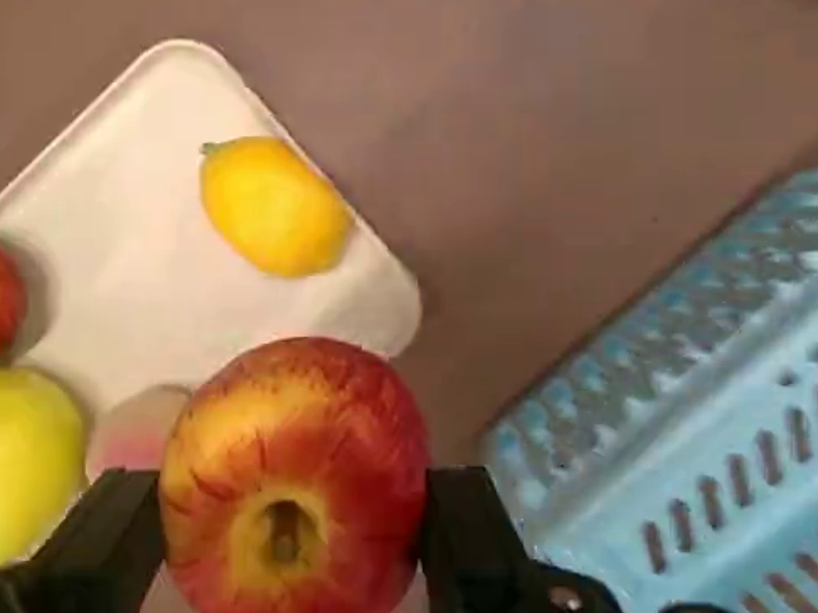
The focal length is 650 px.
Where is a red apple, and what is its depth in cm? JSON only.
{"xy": [290, 487], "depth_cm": 12.0}
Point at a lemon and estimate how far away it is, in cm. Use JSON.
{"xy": [275, 209], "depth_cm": 32.1}
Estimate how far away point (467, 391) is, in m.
0.392
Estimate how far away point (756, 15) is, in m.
0.353
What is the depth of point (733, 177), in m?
0.366
